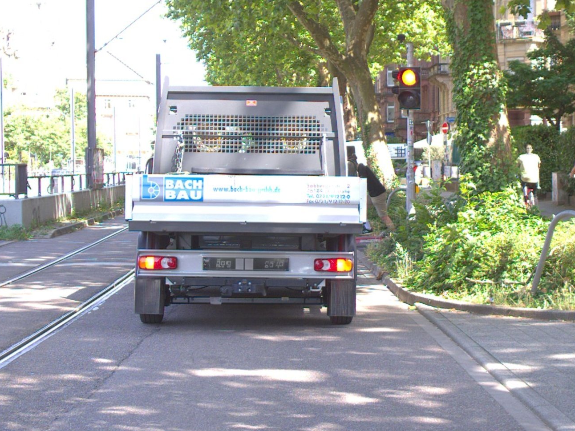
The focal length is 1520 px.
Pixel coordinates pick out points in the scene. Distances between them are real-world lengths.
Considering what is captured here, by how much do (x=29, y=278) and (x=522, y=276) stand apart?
7.60 metres

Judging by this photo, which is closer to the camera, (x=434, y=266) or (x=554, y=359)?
(x=554, y=359)

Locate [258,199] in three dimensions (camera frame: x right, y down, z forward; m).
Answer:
(-0.25, -0.13, 13.02)

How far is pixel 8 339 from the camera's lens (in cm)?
1324

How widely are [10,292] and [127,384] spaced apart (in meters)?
7.62

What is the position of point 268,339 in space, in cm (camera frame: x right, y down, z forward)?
(-17, 108, 1346)

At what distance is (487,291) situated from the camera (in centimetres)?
1569

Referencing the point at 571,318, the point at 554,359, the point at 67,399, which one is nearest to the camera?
the point at 67,399

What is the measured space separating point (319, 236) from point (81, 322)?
2.95 m

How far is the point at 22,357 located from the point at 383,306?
5.37 meters

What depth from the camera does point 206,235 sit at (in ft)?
42.8

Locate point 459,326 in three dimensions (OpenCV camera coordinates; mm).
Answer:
(1600, 1027, 14173)

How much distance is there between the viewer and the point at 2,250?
86.4 feet

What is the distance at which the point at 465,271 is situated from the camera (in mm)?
16168

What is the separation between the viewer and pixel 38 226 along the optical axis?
30548 mm

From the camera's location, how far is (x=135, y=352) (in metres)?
12.4

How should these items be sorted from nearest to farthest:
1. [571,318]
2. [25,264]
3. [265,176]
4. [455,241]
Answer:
[571,318] → [265,176] → [455,241] → [25,264]

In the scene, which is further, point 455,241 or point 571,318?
point 455,241

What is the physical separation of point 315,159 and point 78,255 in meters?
10.7

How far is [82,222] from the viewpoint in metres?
35.7

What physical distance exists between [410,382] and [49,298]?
290 inches

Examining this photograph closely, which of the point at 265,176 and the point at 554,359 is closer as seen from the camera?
the point at 554,359

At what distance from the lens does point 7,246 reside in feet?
89.5
